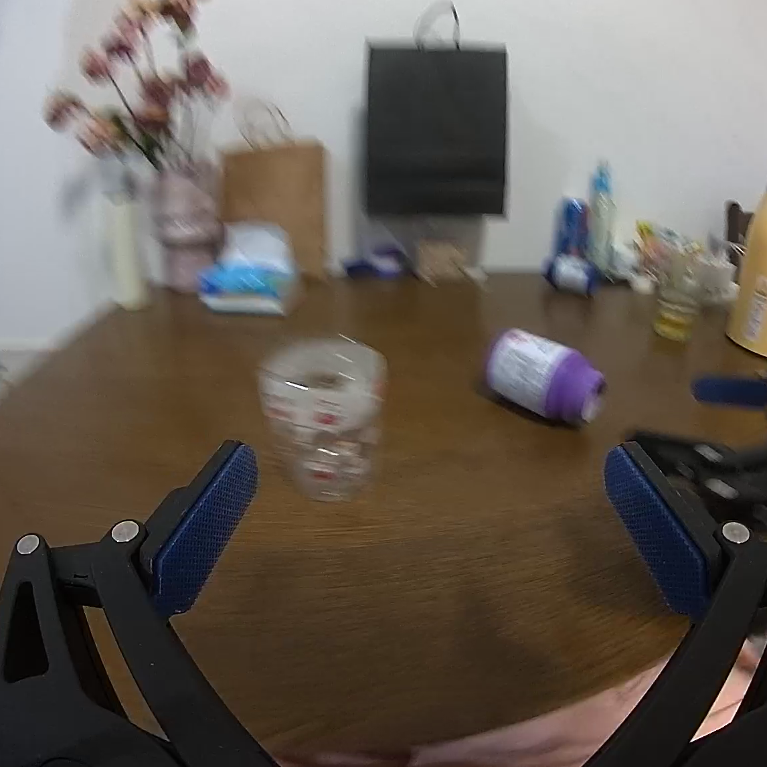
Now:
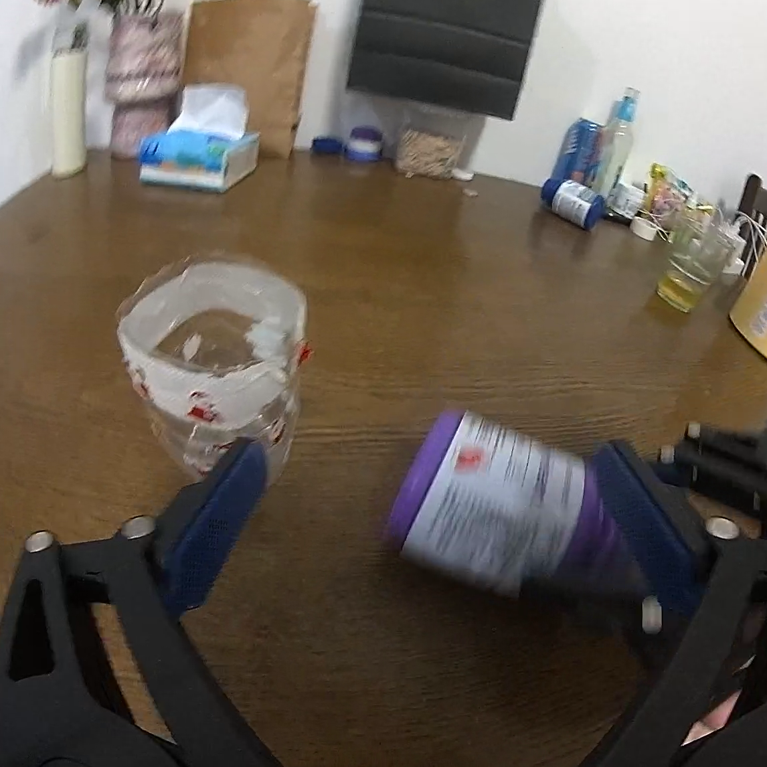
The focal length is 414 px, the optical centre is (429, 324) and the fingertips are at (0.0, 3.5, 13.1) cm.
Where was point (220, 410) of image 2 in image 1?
[342, 413]
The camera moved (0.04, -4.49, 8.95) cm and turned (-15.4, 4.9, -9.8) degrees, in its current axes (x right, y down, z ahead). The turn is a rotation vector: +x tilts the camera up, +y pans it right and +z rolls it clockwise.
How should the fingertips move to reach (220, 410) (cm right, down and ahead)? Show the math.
In image 1: (342, 413)
Lens distortion: large, but it mostly cancels out here
Without the rotation = (342, 413) rotated by (15.4, -4.9, 9.8) degrees = (301, 282)
Shift in y = 282 - 410 = -128 px
Pixels from centre = 282 - 324 = -42 px
Depth = (focal length * move down - pixels from centre * move ahead) / shift = (414 * (-4.49) - (-42) * 8.95) / (-128) = (-1858.86 - (-375.9)) / (-128) = -1482.96 / (-128) = 11.6 cm
Right of the camera ≈ -6.5 cm
Down from the camera ≈ 2.7 cm
From the fingertips = (right, down, depth) - fingertips = (-6.5, 2.7, 11.6) - (0.0, 3.5, 13.1) = (-6.5, -0.8, -1.5) cm
Between the fingers? no
